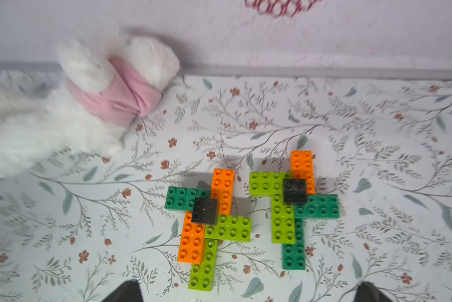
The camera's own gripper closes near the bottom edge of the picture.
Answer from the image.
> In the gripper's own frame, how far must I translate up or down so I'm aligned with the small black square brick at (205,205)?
0.100 m down.
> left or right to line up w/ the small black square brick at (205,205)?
Left.
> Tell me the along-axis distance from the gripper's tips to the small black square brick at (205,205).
0.203 m.
